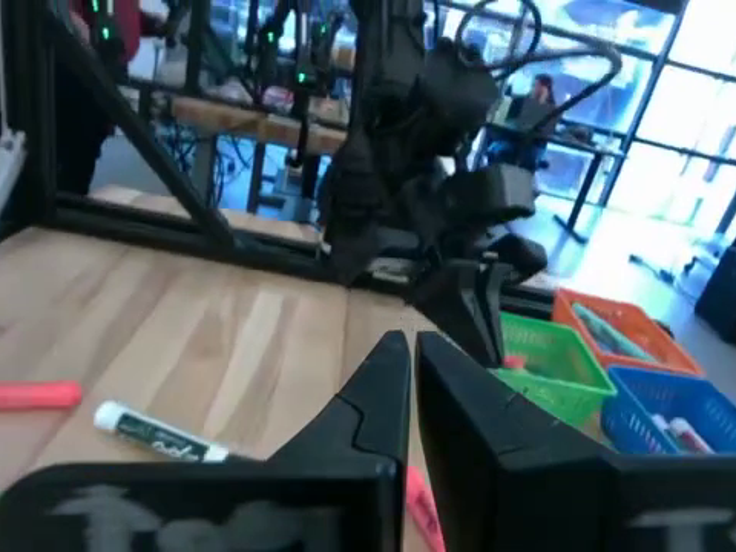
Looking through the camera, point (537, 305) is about 64.1 cm away.
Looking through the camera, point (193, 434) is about 34.8 cm away.
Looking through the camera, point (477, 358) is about 35.9 cm away.
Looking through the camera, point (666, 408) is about 47.0 cm away.
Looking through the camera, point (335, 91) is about 158.1 cm away.
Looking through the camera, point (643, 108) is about 431.6 cm away.
